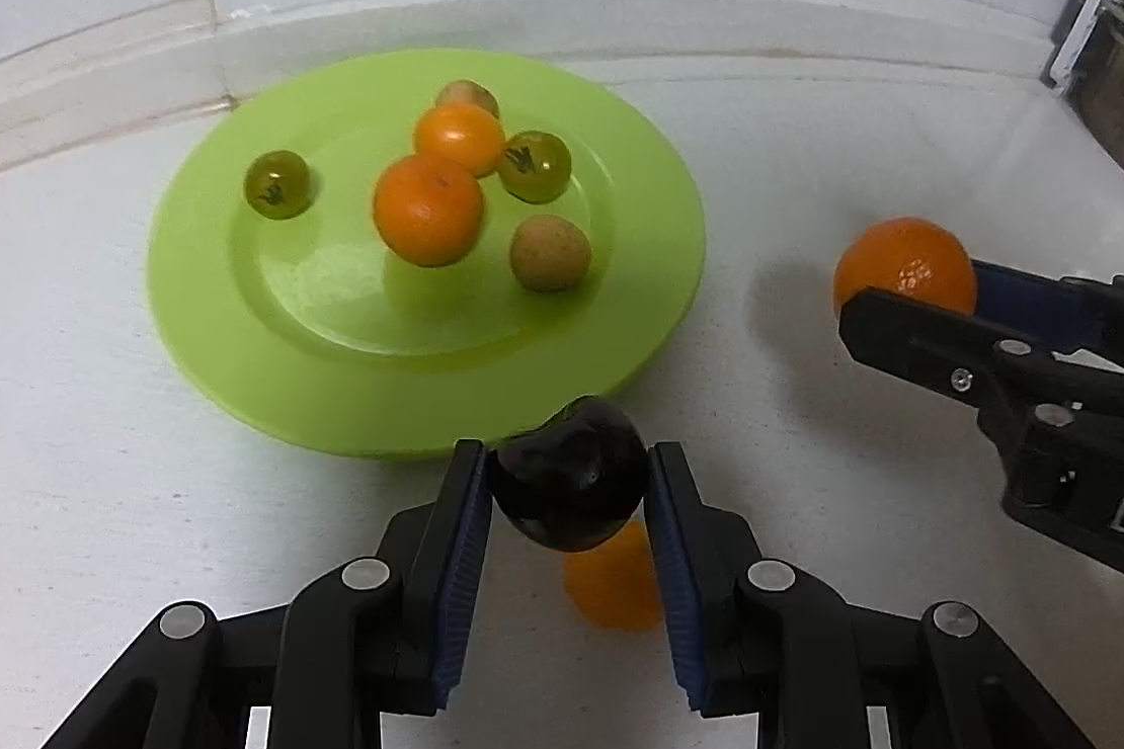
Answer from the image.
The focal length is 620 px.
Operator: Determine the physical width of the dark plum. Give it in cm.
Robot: 3 centimeters
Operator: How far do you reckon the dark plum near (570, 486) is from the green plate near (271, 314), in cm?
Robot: 15 centimeters
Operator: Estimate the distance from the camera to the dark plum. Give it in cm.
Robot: 11 centimeters
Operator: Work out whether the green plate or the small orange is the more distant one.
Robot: The green plate
